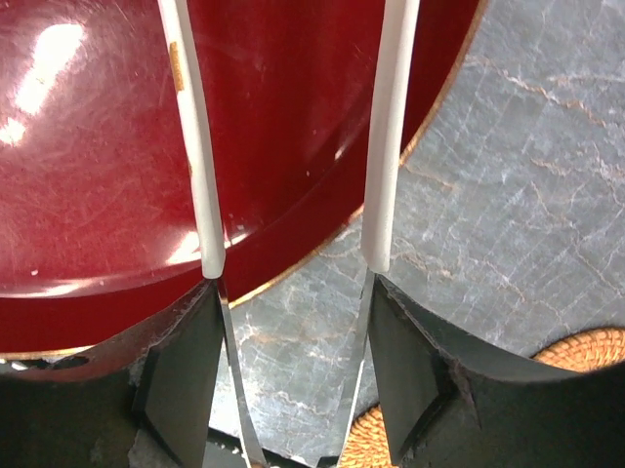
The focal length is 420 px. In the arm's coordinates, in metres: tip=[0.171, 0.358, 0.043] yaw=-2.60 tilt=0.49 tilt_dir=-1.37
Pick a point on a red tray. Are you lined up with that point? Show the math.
Red tray: pixel (45, 246)
Spot straight below the gripper: (292, 271)
Gap right in the picture ≈ -0.093 m
Gap up in the picture ≈ 0.007 m
Picture right, in the arm's axes = (cos(yaw), sin(yaw)) = (cos(-2.60), sin(-2.60)) = (-0.857, -0.516)
Picture up, in the arm's axes = (-sin(yaw), cos(yaw)) = (0.516, -0.857)
Move = gap right * picture right + gap up * picture up = -0.093 * (-0.857, -0.516) + 0.007 * (0.516, -0.857) = (0.083, 0.042) m
New position = tip + move = (0.171, 0.358) + (0.083, 0.042) = (0.254, 0.400) m
Distance to move = sqrt(0.083^2 + 0.042^2) = 0.093 m
Lined up (within 0.02 m)? 0.093 >= 0.02, so no
